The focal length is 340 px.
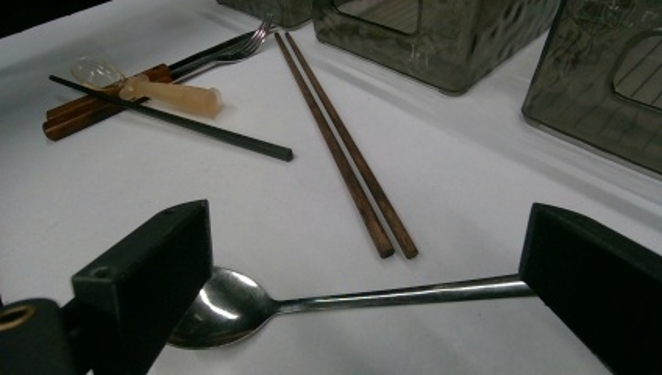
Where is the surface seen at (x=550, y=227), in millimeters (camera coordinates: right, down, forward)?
(52, 9, 79)

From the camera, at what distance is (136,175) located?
0.706 feet

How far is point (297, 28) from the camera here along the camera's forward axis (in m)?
0.322

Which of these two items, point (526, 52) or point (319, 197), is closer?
point (319, 197)

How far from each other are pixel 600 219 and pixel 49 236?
283 millimetres

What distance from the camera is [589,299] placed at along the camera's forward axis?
0.072 m

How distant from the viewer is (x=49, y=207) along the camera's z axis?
0.208 m

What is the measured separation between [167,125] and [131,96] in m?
0.041

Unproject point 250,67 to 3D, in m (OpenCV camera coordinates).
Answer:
(-0.068, -0.101, 0.286)

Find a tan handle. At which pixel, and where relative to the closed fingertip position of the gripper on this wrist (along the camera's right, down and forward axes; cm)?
[167,94], offset (-12.6, -7.4, 13.1)

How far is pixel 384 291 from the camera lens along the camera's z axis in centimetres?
14.2

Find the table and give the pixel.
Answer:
(170, 197)

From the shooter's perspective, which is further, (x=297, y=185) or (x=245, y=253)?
(x=297, y=185)

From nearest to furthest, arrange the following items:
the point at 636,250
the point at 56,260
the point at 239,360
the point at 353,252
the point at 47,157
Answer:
the point at 636,250
the point at 239,360
the point at 353,252
the point at 56,260
the point at 47,157

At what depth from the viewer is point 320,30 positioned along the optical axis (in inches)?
11.31

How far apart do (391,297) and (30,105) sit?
1.147 feet

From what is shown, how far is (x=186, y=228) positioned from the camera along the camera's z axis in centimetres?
7.5

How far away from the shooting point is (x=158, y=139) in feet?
0.780

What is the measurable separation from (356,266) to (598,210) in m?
0.113
